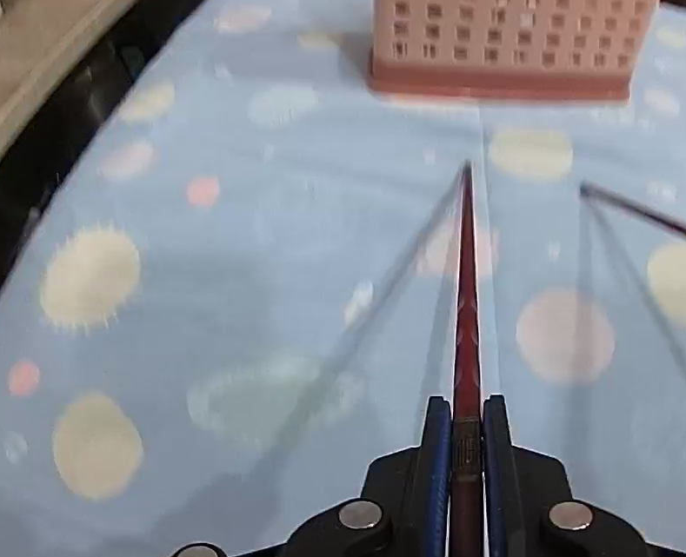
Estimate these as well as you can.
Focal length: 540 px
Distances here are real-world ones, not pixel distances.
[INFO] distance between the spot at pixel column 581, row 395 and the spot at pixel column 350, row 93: 23.3 cm
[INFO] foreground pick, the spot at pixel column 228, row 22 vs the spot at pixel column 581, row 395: The spot at pixel column 581, row 395
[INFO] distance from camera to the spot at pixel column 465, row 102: 32.2 cm
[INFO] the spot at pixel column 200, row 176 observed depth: 29.7 cm
